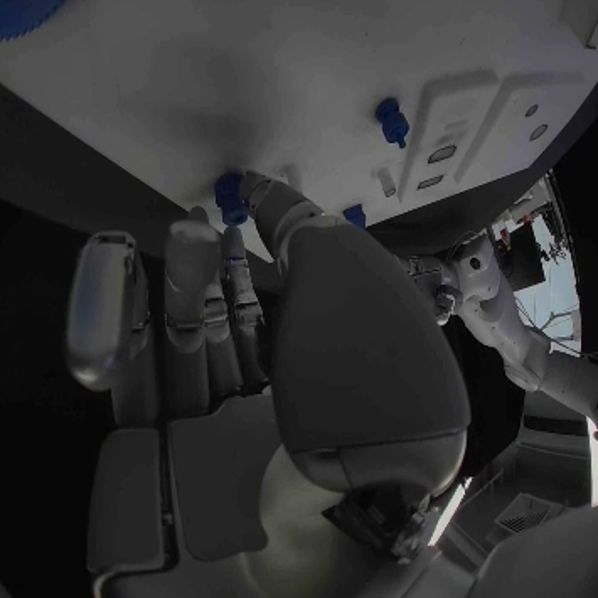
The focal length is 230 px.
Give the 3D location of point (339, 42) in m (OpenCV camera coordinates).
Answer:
(0.018, -0.079, 0.064)

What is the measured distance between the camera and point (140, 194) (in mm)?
111

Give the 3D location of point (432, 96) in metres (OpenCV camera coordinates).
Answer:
(0.074, -0.083, 0.089)

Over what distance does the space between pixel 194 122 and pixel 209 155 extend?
22mm

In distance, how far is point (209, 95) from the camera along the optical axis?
0.072 m

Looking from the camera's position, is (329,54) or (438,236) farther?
(438,236)

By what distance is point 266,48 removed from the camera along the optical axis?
0.061 meters

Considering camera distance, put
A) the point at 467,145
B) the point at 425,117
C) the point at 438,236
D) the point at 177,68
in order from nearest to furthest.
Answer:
the point at 177,68 < the point at 425,117 < the point at 467,145 < the point at 438,236

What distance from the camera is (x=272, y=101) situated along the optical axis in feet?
0.276

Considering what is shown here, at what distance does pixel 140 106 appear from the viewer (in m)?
0.064

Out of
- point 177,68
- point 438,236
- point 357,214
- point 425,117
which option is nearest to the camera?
point 177,68

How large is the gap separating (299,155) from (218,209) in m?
0.067

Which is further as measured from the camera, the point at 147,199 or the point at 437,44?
the point at 147,199

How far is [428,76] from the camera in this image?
0.271 feet

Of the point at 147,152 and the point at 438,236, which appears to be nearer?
the point at 147,152

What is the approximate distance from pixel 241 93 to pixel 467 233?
0.615 meters

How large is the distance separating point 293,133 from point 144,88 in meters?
0.076

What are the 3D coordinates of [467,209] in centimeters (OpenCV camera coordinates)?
(29.0, -11.0, 31.2)

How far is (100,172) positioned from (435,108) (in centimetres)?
19.0

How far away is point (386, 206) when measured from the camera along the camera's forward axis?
8.67 inches

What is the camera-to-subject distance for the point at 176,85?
62 mm

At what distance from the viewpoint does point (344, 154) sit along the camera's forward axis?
131 mm

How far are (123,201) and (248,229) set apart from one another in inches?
4.31
